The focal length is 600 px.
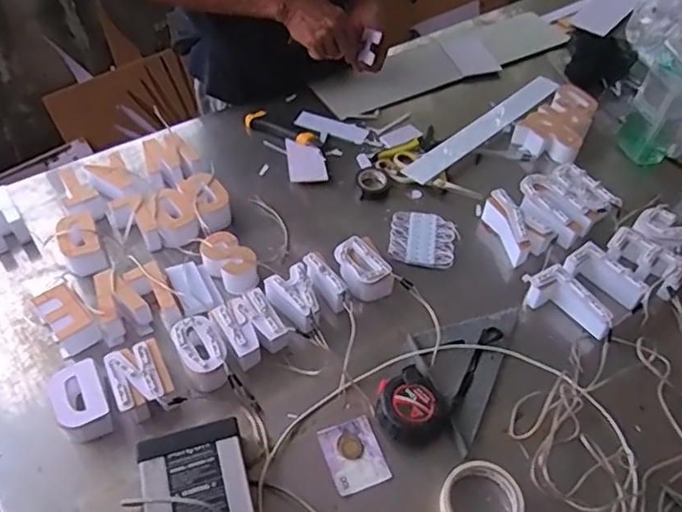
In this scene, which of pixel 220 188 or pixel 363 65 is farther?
pixel 363 65

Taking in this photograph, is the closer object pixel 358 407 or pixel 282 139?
pixel 358 407

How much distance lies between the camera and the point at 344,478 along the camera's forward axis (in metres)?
0.71

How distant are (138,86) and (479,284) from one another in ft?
4.21

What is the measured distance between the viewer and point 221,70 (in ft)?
3.80

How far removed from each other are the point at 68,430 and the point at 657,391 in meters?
0.74

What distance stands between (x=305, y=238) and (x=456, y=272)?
0.24 meters

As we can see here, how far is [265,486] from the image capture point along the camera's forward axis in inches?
27.49

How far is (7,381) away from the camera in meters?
0.77

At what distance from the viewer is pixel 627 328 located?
0.86 meters

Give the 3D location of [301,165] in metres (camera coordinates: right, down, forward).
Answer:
(-0.068, -0.158, 1.052)

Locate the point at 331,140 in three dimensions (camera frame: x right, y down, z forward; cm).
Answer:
(-1.8, -21.0, 110.1)

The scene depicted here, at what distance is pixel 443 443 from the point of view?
726 mm

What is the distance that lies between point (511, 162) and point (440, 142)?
13.4cm

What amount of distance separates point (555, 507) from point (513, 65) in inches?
37.38

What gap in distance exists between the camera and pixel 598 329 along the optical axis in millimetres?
821

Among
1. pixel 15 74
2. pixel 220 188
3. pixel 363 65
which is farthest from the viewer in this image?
pixel 15 74

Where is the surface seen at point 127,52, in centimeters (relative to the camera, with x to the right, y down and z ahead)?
(-60.4, -57.6, 173.0)

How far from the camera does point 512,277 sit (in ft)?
2.97

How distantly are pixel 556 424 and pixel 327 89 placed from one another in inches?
30.10

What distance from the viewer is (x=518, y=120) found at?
114.3 cm

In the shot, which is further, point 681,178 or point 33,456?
point 681,178

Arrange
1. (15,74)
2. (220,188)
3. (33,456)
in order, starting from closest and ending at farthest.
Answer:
(33,456), (220,188), (15,74)
